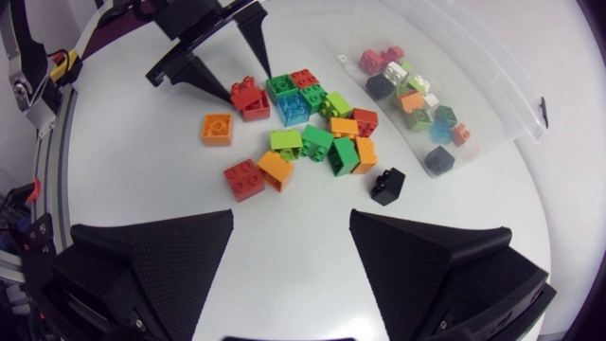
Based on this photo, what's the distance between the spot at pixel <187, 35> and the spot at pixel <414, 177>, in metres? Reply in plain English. distance from the spot at pixel <187, 35> to the spot at pixel <414, 177> is roughly 0.314 metres
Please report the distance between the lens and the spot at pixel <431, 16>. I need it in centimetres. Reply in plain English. The spot at pixel <431, 16> is at a depth of 13.6 centimetres.
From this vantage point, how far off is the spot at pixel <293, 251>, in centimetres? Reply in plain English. The spot at pixel <293, 251> sits 19.8 centimetres from the camera.
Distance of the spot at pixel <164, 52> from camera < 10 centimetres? nope
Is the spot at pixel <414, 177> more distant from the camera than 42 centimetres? nope
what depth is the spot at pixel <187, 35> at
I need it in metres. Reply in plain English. In camera coordinates, the spot at pixel <187, 35> has a depth of 0.172 metres.
